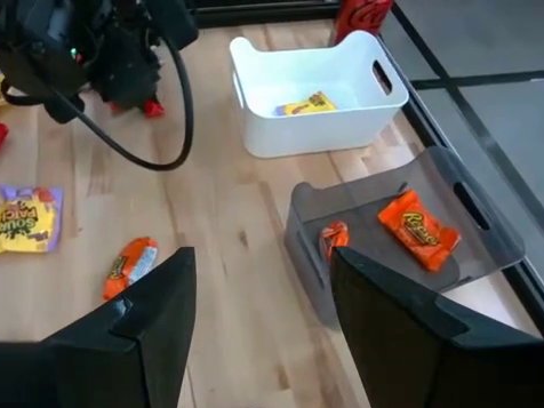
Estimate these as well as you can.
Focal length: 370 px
Q1. Turned upside down, would this picture show the yellow packet at pixel column 20, row 220 on the gripper's right?
A1. yes

Q2. If the orange packet at pixel column 418, row 229 and the yellow packet at pixel column 20, row 220 traded places in a tray, with the orange packet at pixel column 418, row 229 moving to where the yellow packet at pixel column 20, row 220 is, which way in the image would the orange packet at pixel column 418, row 229 move, right or left?
A2. left

Q3. If the orange packet at pixel column 418, row 229 slid straight toward the gripper, which way would it move across this image, left or right?
A3. left

